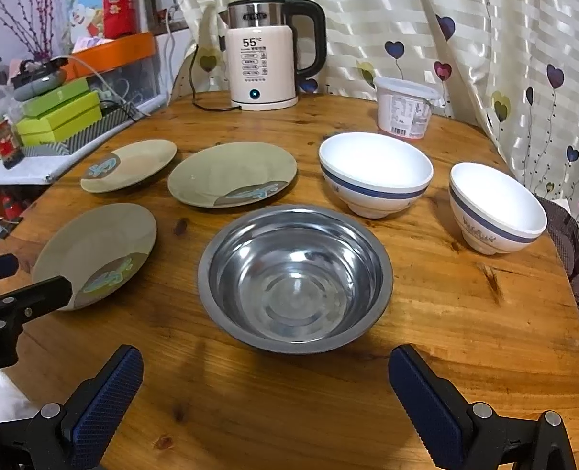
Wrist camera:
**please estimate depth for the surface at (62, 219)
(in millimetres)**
311

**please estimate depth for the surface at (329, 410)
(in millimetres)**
155

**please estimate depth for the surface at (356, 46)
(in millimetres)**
587

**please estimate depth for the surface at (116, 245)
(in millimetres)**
262

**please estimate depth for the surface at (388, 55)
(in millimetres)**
584

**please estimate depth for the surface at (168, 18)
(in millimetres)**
642

